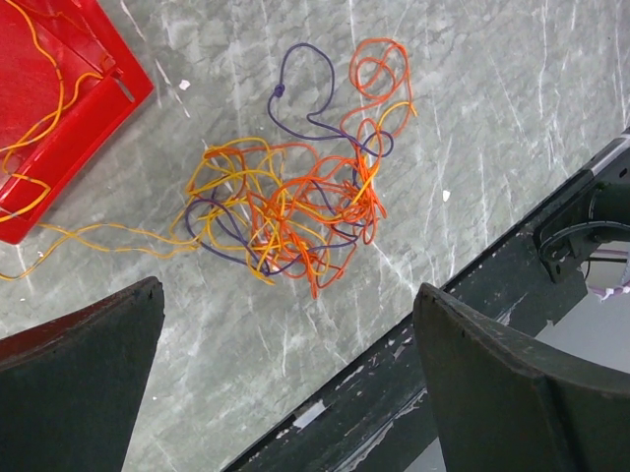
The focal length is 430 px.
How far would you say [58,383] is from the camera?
8.4 cm

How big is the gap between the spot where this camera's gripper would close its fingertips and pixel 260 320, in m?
0.18

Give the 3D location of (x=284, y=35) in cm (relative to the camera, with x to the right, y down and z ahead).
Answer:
(-2.2, -14.9, 31.5)

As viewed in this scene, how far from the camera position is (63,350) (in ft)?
0.28

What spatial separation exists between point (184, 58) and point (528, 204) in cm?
35.9

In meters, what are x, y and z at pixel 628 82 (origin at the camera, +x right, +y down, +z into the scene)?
(0.370, -0.182, 0.505)

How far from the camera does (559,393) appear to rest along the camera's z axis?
0.06m

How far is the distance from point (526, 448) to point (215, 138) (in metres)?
0.27

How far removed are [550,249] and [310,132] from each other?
29.4 cm

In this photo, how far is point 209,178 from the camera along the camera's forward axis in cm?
29.8

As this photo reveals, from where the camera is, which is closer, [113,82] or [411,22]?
[113,82]

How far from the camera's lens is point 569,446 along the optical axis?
0.06 m

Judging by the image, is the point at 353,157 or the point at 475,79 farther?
the point at 475,79

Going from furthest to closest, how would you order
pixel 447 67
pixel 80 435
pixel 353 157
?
1. pixel 447 67
2. pixel 353 157
3. pixel 80 435

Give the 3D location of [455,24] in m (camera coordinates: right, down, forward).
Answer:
(0.126, -0.191, 0.384)

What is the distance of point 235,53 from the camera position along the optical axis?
0.984 ft

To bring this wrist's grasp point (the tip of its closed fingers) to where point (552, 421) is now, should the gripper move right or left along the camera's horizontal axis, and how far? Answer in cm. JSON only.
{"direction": "right", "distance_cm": 4.6}

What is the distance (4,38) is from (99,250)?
0.435 feet

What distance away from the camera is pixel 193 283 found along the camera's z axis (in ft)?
0.98

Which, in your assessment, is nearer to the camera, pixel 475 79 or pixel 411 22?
pixel 411 22

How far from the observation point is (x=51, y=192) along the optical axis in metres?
0.23

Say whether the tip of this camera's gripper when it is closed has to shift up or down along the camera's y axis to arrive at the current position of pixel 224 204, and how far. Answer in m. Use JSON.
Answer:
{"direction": "up", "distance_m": 0.041}

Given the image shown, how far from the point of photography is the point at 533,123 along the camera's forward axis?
439 millimetres

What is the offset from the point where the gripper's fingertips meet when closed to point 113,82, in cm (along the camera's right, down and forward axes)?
(-10.1, -10.3, 8.1)

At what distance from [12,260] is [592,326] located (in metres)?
0.58

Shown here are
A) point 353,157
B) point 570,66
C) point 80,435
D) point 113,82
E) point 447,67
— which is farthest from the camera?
point 570,66

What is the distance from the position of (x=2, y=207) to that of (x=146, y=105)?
0.11 metres
